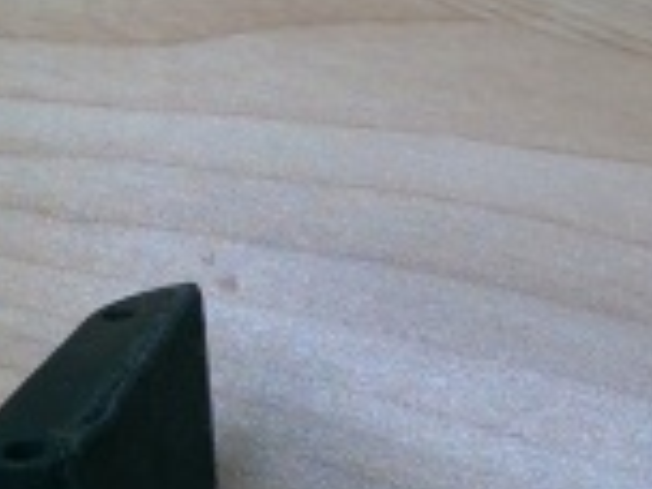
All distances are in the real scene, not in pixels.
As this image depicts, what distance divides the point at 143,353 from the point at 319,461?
0.03 metres

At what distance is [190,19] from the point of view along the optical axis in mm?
145

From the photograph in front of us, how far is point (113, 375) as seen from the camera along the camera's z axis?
75 mm

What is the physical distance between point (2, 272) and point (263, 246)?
3.3 cm

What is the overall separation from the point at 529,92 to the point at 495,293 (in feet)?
0.11

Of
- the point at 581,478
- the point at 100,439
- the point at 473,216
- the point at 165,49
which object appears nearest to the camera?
the point at 100,439

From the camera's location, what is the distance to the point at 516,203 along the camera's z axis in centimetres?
12.1

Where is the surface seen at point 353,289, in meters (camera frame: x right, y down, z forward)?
(0.004, 0.006, 0.116)

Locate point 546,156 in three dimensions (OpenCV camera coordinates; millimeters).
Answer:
(30, -12, 125)

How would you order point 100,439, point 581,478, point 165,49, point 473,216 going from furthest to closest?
1. point 165,49
2. point 473,216
3. point 581,478
4. point 100,439

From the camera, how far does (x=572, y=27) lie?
5.42 inches

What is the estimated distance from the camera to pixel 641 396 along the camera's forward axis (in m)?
0.10

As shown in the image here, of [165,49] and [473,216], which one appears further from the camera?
[165,49]

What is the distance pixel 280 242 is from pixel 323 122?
0.02 m

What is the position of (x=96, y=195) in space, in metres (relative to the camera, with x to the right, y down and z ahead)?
(-0.030, -0.006, 0.128)

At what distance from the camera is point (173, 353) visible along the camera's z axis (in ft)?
0.27

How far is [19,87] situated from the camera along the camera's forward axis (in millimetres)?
140

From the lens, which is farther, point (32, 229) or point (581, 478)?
point (32, 229)

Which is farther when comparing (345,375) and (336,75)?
(336,75)

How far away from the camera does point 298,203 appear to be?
0.12 m

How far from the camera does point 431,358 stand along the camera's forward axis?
0.11 metres

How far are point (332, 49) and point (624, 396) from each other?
0.07 metres

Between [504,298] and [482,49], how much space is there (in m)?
0.04
